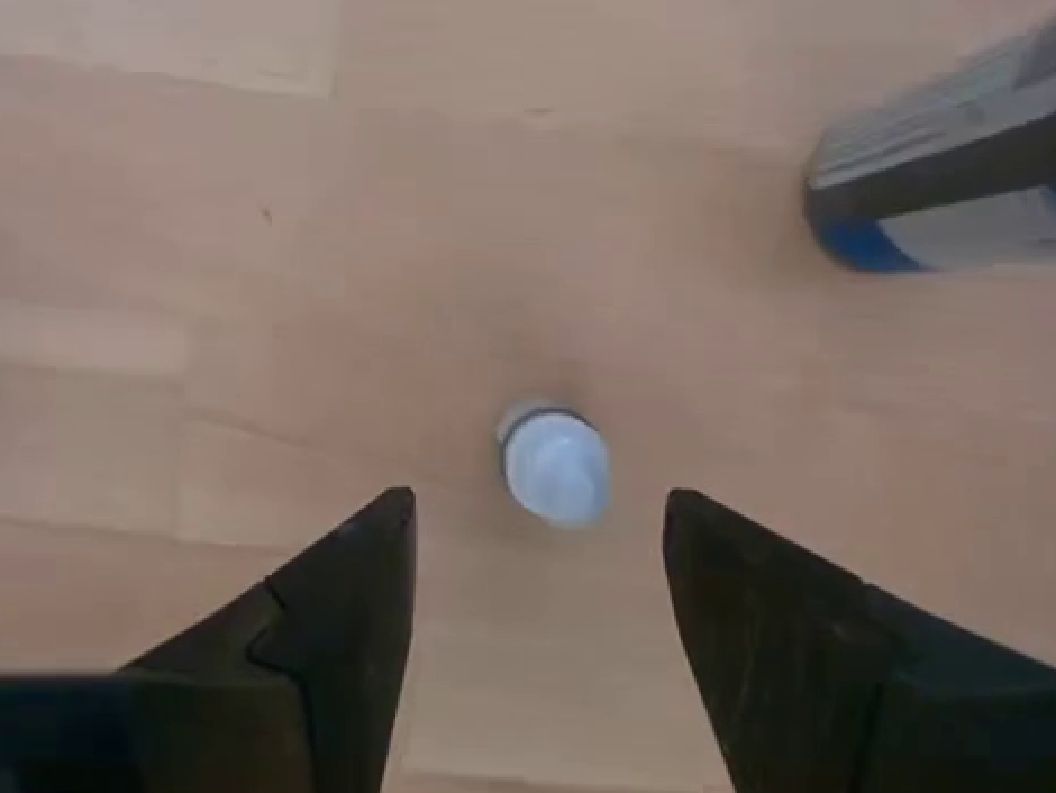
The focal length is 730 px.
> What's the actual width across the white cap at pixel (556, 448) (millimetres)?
17 mm
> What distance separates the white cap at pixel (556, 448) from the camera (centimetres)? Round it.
12 cm
